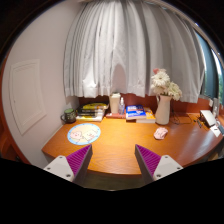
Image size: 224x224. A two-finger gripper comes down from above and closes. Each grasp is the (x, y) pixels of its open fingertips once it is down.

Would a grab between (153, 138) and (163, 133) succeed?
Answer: No

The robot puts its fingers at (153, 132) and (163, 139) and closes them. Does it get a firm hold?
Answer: Yes

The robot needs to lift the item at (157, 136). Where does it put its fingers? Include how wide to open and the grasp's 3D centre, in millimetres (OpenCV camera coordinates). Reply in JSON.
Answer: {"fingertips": [[154, 132], [165, 136]], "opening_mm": 81, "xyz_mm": [290, 139, 461]}

